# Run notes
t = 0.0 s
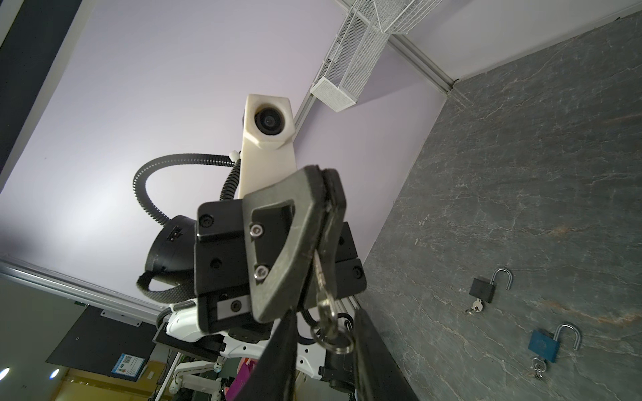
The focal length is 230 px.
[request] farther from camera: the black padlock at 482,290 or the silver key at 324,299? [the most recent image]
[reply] the black padlock
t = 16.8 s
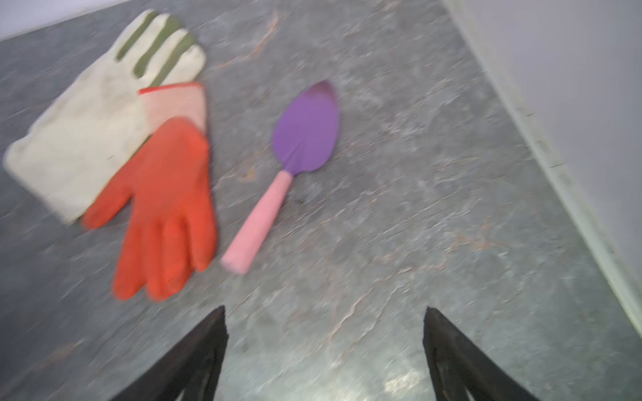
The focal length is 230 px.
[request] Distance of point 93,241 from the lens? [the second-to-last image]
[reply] 60.8 centimetres
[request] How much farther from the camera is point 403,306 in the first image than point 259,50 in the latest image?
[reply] 21.7 centimetres
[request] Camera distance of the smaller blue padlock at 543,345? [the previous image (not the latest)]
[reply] 28.4 centimetres
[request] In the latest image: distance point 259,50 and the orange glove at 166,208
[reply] 21.8 centimetres
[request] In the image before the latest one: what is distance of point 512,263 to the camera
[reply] 36.4 centimetres
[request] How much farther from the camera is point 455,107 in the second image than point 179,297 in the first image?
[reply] 8.2 centimetres
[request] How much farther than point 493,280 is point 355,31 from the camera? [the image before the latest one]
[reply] 28.9 centimetres
